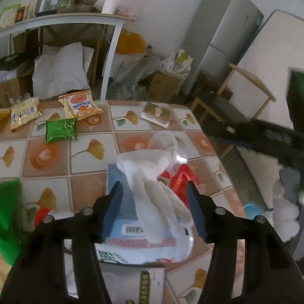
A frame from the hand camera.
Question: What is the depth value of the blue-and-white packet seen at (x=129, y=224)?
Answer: Around 11.3 centimetres.

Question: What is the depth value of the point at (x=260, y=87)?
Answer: Around 73.6 centimetres.

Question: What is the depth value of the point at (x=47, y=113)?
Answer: Around 27.7 centimetres.

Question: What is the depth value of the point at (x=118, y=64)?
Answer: Around 121.9 centimetres.

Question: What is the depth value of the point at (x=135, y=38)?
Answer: Around 121.5 centimetres.

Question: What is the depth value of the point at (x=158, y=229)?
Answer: Around 9.9 centimetres.

